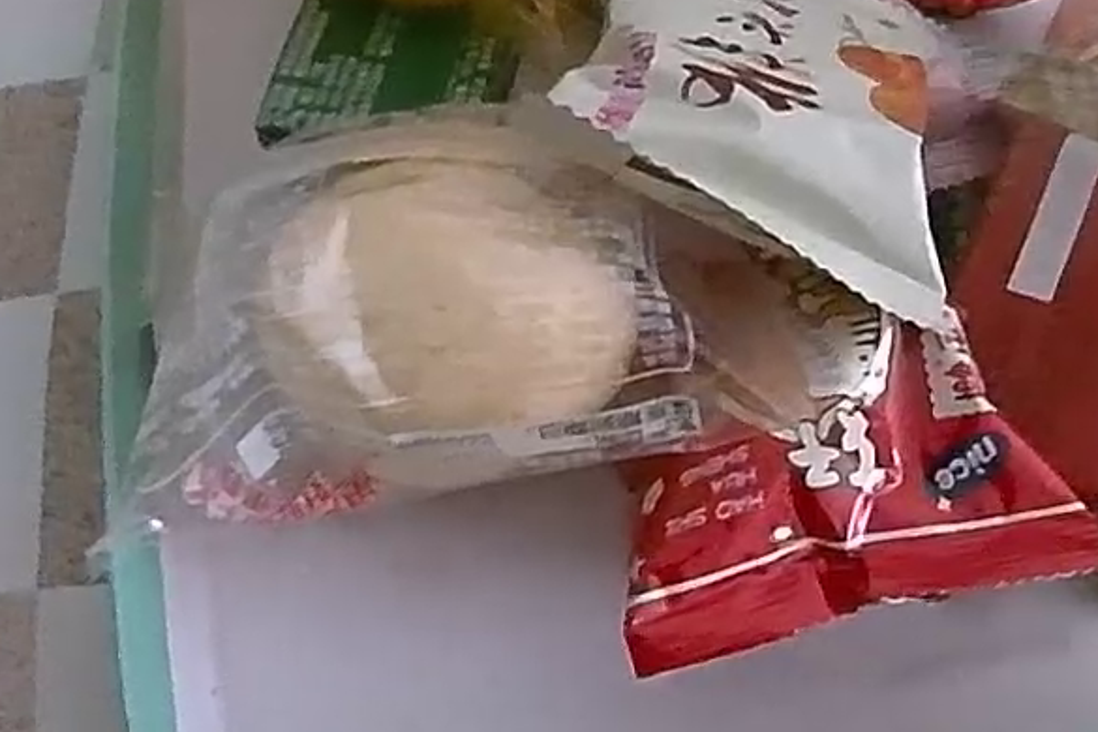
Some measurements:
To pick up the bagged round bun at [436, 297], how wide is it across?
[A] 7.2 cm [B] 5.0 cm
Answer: B
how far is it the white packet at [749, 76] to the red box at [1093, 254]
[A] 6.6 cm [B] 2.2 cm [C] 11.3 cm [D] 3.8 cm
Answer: A
